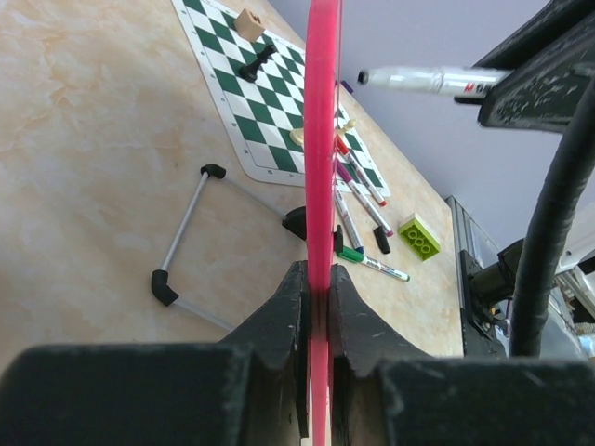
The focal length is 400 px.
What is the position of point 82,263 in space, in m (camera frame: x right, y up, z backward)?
(-0.133, -0.025, -0.254)

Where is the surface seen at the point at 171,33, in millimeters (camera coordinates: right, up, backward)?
(-146, 220, -471)

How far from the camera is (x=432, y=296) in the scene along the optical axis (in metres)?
0.58

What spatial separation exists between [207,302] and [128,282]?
59mm

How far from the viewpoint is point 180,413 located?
0.03 metres

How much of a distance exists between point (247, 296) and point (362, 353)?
26.7cm

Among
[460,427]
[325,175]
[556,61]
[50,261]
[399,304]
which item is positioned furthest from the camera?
[399,304]

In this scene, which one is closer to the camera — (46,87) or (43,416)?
(43,416)

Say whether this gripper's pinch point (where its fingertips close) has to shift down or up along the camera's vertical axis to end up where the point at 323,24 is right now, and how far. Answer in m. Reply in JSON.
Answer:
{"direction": "up", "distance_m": 0.061}

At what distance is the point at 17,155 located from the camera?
0.865ft

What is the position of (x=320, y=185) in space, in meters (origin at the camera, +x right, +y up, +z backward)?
(0.005, 0.009, -0.094)

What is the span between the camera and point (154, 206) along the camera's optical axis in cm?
31.7

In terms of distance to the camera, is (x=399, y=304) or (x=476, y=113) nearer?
(x=399, y=304)

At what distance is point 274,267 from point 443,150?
66.9cm

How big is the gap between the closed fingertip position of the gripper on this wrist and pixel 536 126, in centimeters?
10.6

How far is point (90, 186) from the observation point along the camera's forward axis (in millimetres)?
288

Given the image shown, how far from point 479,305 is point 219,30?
0.59 metres

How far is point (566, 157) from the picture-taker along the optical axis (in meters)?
0.08

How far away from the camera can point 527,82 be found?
14.0cm

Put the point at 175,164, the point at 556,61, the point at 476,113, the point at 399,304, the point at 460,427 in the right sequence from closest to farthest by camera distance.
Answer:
the point at 460,427 → the point at 556,61 → the point at 175,164 → the point at 399,304 → the point at 476,113

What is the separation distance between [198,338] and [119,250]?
3.16 inches

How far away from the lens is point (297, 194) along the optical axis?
471 millimetres

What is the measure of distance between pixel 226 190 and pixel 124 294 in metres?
0.15

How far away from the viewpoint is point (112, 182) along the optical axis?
0.994 ft

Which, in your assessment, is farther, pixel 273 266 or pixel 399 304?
pixel 399 304

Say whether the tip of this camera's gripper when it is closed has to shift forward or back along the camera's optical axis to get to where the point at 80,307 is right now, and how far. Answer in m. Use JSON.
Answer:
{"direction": "forward", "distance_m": 0.090}

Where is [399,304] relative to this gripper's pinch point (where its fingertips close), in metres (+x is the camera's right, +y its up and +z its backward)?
(0.121, -0.083, -0.352)
